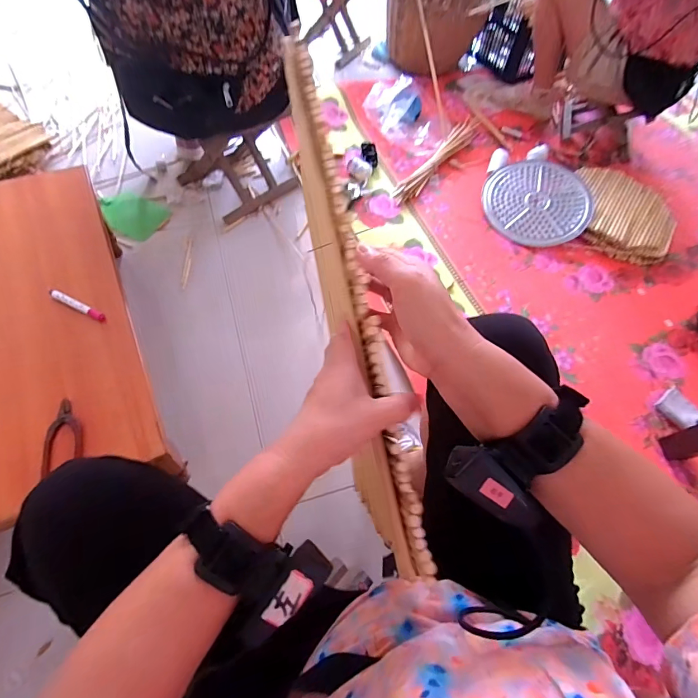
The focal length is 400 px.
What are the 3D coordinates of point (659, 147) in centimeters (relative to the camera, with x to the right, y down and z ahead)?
(119.5, -77.4, 152.8)

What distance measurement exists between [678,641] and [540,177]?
1.32m

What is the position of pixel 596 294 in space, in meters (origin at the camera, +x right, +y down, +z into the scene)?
(0.698, -0.154, 1.118)

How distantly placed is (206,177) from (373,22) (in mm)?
1172

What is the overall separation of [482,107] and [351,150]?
63.9cm

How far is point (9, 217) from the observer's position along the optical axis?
788 millimetres

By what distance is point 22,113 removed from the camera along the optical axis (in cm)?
135.8

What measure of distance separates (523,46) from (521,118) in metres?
0.29

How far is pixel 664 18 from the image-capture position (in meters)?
1.14

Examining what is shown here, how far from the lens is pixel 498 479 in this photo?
28.4cm

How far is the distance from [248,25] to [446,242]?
28.10 inches

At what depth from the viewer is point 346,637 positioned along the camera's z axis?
37.4 cm

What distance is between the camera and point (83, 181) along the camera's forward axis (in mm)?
860

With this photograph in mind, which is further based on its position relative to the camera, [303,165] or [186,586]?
[303,165]

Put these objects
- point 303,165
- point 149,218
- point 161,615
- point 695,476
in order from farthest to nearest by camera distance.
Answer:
point 303,165, point 149,218, point 695,476, point 161,615

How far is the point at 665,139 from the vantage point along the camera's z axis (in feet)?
5.08

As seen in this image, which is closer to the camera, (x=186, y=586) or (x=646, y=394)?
(x=186, y=586)

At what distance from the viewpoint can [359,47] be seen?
1710 mm

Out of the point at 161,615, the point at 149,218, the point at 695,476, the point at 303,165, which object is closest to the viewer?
the point at 161,615

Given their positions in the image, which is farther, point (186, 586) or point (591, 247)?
point (591, 247)

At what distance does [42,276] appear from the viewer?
0.73 m

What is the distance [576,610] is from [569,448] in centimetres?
31.3

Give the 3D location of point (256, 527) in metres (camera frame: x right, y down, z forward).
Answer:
(-0.062, 0.121, 0.268)
